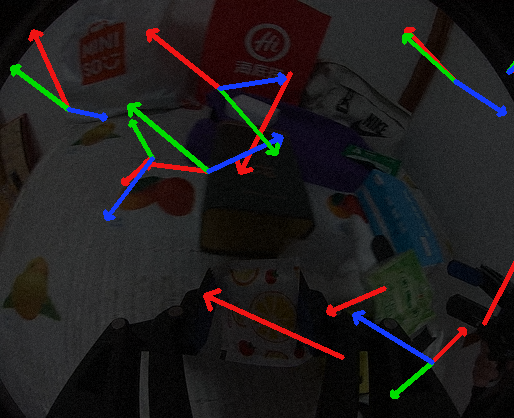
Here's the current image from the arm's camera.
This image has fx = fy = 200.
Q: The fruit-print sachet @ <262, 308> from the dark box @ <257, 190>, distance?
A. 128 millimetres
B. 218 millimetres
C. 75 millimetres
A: C
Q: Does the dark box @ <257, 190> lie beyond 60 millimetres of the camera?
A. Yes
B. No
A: A
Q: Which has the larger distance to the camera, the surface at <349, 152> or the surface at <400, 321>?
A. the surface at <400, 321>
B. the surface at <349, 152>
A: B
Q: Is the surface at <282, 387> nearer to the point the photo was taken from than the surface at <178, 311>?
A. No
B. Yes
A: A
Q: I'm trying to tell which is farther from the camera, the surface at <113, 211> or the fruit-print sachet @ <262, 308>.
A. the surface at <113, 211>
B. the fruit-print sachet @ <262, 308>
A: A
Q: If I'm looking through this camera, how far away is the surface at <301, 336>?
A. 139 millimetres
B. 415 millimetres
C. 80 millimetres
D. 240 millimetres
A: C
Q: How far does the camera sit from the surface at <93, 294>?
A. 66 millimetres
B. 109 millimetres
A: B
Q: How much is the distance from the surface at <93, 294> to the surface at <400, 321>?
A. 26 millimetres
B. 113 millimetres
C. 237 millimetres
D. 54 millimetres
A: C
